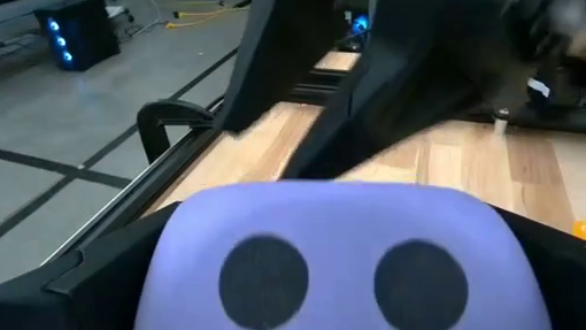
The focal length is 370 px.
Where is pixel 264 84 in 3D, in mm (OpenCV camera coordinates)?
(-11, -32, 148)

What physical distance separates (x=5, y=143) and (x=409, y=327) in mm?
2854

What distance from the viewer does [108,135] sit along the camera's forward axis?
2.25 meters

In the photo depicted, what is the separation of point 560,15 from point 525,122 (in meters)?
0.37

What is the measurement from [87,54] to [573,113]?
141.32 inches

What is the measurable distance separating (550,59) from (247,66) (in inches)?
3.85

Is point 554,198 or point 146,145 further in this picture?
point 146,145

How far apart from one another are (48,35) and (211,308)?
370.9cm

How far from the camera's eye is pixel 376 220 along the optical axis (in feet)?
0.27

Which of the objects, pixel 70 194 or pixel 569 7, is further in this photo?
pixel 70 194

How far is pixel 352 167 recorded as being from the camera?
11.8 cm

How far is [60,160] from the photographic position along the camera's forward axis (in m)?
2.08

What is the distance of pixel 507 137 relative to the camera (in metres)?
0.40

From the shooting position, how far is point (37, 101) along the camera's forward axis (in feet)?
8.98

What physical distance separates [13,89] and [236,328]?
3711 millimetres

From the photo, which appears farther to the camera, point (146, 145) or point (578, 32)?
point (146, 145)

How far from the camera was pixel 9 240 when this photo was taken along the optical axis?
63.36 inches

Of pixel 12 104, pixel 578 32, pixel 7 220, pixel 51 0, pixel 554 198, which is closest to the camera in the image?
pixel 578 32

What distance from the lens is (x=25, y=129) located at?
2408 millimetres

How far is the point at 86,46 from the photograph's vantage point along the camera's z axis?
315.8cm

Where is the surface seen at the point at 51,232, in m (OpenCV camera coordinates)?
(-1.043, 0.292, 1.620)

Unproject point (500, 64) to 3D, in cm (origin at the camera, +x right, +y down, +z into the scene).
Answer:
(5.5, -2.6, 9.6)

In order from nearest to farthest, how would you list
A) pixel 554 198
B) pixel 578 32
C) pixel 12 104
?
pixel 578 32, pixel 554 198, pixel 12 104
